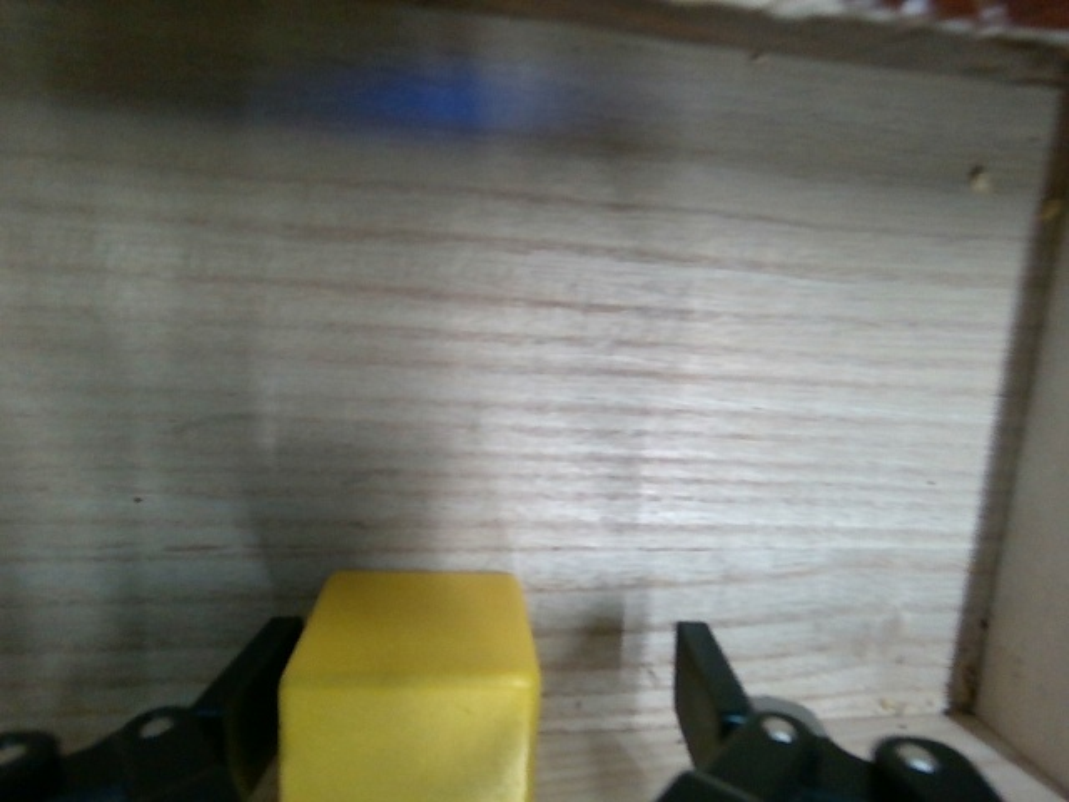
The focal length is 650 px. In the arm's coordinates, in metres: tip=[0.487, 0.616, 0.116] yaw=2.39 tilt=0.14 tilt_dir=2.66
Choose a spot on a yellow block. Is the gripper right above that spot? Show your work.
Yellow block: pixel (410, 694)
Spot straight below the gripper: (496, 638)
Offset right in the image ≈ -0.019 m
Offset up in the image ≈ 0.011 m (measured in the arm's xy plane; from this camera angle, the point appears below the landing spot)
Image right, in the arm's axes = (cos(yaw), sin(yaw)) = (cos(2.39), sin(2.39)) = (-0.731, 0.683)
Image up, in the arm's axes = (-sin(yaw), cos(yaw)) = (-0.683, -0.731)
Move = offset right * image right + offset up * image up = -0.019 * (-0.731, 0.683) + 0.011 * (-0.683, -0.731) = (0.006, -0.021) m
New position = tip + move = (0.487, 0.616) + (0.006, -0.021) = (0.493, 0.595) m
Length of the move = sqrt(0.006^2 + (-0.021)^2) = 0.022 m
Lined up (within 0.02 m)? 0.022 >= 0.02, so no
